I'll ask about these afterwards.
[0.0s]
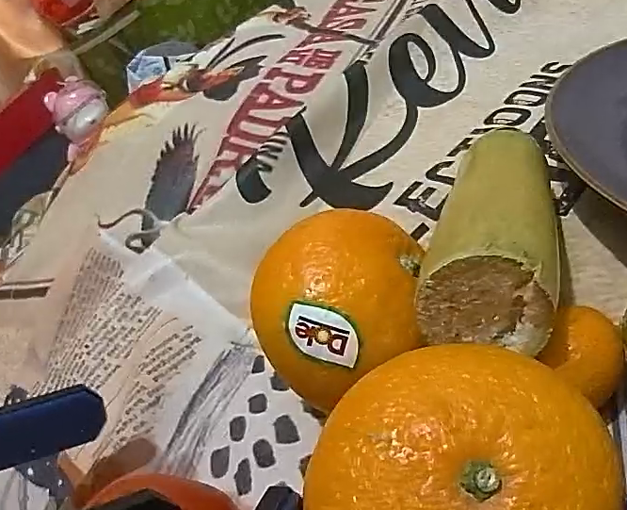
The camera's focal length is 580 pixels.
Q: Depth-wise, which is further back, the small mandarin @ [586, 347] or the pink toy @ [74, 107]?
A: the pink toy
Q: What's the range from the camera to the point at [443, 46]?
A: roughly 32.3 cm
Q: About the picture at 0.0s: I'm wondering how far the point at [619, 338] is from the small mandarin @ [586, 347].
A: roughly 1.1 cm
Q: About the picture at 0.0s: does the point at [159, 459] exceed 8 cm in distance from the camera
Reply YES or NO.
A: YES
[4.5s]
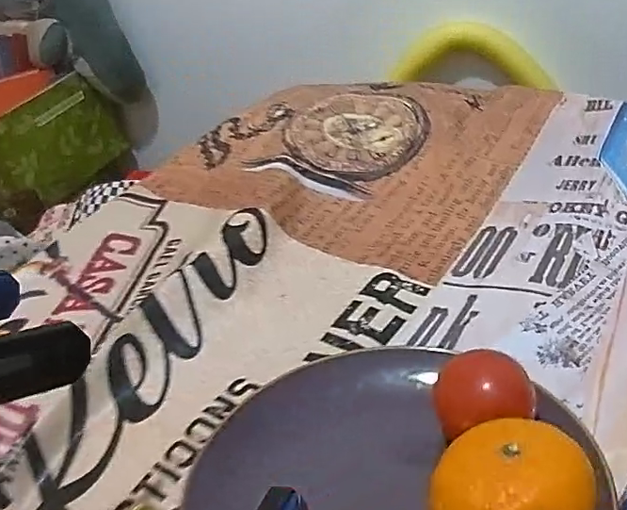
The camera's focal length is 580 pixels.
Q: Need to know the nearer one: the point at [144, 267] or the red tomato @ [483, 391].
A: the red tomato @ [483, 391]
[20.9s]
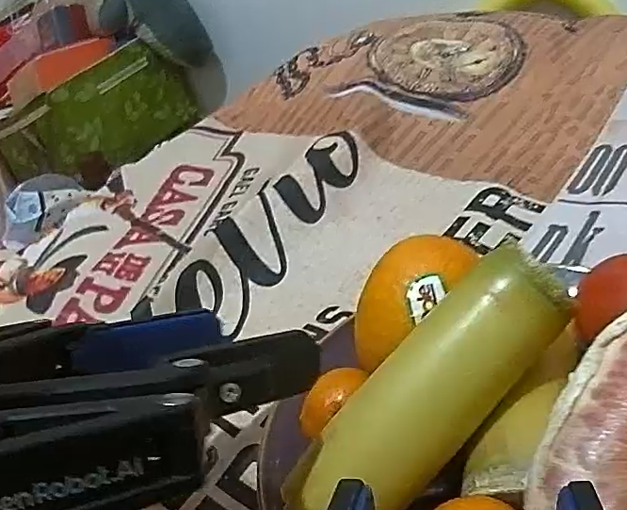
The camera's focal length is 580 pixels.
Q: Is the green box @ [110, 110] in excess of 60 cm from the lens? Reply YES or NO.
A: YES
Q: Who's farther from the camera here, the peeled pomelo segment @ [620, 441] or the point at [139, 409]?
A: the peeled pomelo segment @ [620, 441]
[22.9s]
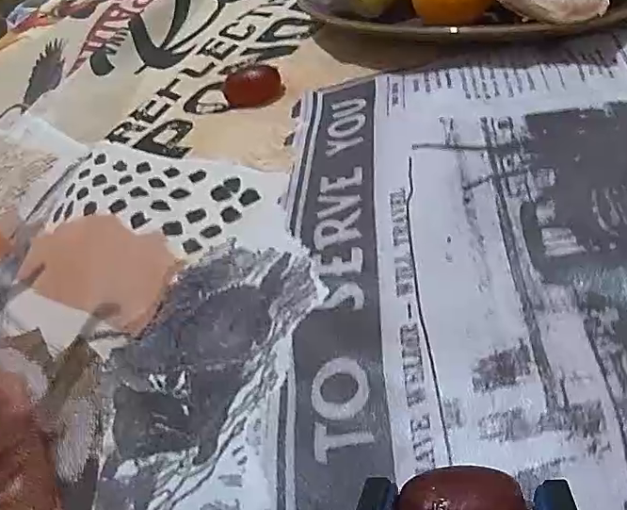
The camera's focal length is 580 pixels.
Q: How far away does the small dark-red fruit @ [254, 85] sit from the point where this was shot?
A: roughly 26.4 cm
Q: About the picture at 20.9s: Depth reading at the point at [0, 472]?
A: roughly 8.5 cm
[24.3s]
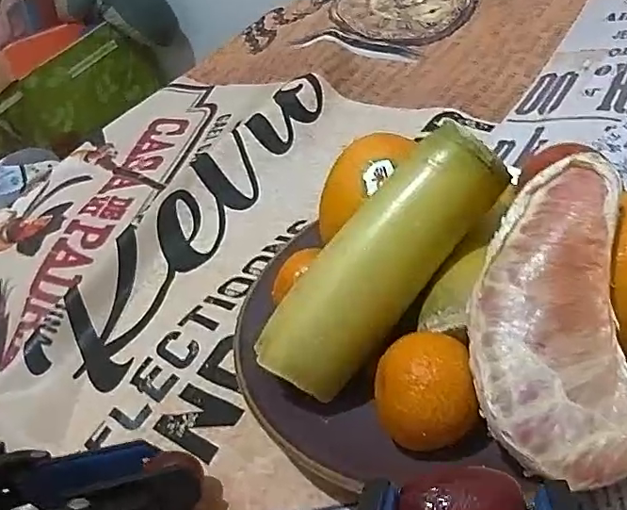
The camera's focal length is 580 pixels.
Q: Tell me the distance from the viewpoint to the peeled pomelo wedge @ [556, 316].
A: roughly 15.1 cm
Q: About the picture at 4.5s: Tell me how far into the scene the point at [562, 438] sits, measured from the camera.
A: roughly 19.8 cm
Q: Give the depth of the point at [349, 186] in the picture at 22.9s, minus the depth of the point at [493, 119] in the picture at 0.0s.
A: -5.8 cm
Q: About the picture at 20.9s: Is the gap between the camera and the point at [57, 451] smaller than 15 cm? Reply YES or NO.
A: YES
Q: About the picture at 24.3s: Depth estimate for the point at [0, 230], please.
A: roughly 40.3 cm
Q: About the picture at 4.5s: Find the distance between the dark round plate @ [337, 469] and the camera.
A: roughly 26.4 cm
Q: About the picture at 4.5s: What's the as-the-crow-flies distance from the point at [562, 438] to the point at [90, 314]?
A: roughly 34.5 cm
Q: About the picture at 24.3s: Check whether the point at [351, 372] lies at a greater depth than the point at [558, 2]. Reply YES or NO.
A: NO
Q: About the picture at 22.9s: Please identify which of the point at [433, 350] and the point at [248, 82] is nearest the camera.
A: the point at [433, 350]
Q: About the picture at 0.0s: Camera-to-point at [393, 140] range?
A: roughly 27.7 cm
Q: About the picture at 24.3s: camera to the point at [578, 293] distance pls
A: roughly 15.2 cm
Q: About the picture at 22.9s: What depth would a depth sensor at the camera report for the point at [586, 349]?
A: roughly 13.4 cm
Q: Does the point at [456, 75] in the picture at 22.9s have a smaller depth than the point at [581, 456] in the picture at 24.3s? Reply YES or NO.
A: NO
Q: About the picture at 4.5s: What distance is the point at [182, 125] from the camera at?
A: roughly 160.8 cm
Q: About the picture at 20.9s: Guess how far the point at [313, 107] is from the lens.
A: roughly 45.6 cm
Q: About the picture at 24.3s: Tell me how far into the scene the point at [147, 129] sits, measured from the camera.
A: roughly 47.3 cm
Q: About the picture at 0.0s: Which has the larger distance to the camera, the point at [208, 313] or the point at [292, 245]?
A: the point at [208, 313]
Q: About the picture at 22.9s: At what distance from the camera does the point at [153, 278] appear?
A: roughly 19.4 cm
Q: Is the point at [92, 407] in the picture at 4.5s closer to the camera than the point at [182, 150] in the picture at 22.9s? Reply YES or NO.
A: NO
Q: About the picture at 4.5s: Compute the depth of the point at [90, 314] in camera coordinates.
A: roughly 41.9 cm
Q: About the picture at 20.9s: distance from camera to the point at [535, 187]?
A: roughly 32.9 cm
